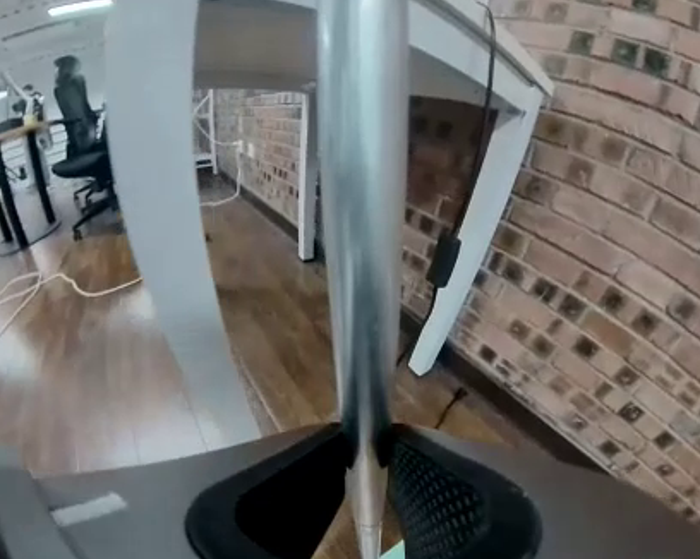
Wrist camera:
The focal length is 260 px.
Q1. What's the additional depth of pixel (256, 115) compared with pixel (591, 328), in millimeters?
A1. 1002

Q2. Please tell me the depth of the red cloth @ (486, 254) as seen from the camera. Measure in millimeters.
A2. no red cloth in view

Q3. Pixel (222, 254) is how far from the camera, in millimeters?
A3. 1184

